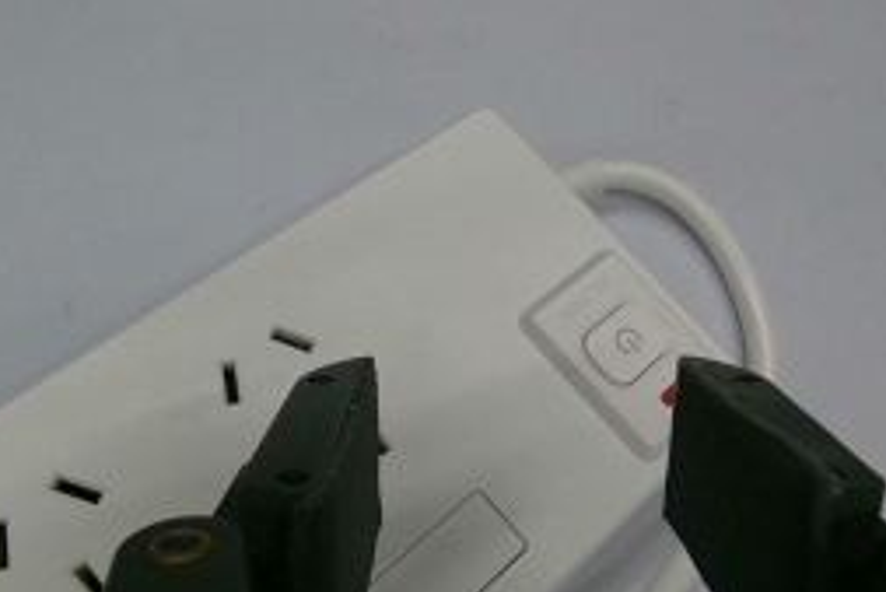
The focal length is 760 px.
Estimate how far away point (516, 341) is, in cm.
14.8
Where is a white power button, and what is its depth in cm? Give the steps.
Location: (628, 341)
Opposite edges: (608, 319), (649, 367)
Apparent span = √((649 − 608)² + (367 − 319)²) = 63 px
Real span ≈ 1.2 cm
Distance from the camera = focal length × real span / apparent span = 760 × 1.2 / 63 = 14.5 cm
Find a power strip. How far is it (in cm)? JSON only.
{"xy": [457, 274], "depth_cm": 15.0}
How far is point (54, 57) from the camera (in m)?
0.17
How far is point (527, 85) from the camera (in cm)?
19.8
